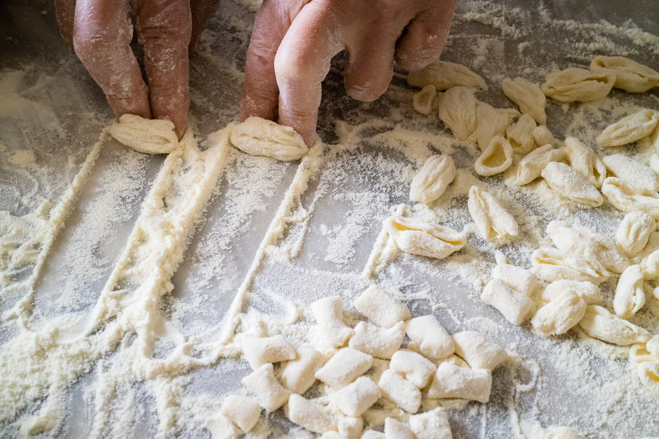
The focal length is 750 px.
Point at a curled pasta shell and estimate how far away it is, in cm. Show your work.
Position in the image: (423, 237)
Edge pixels: (384, 227), (463, 246)
Size in the image = √((463 − 384)² + (246 − 227)²) = 81 px
Physical size ≈ 3.9 cm
Distance = focal length × physical size / size in the image = 750 × 3.9 / 81 = 36.1 cm
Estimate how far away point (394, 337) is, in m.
0.335
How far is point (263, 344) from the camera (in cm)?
32.9
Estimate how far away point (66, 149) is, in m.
0.392
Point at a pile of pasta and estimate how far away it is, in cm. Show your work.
Position in the image: (358, 374)
Edge pixels: (225, 399), (506, 358)
Size in the image = √((506 − 225)² + (399 − 358)²) = 284 px
Physical size ≈ 12.3 cm
Distance = focal length × physical size / size in the image = 750 × 12.3 / 284 = 32.5 cm
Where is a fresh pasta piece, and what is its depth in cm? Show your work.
Position in the image: (445, 76)
Edge pixels: (408, 74), (484, 80)
Size in the image = √((484 − 408)² + (80 − 74)²) = 76 px
Physical size ≈ 4.4 cm
Distance = focal length × physical size / size in the image = 750 × 4.4 / 76 = 43.4 cm
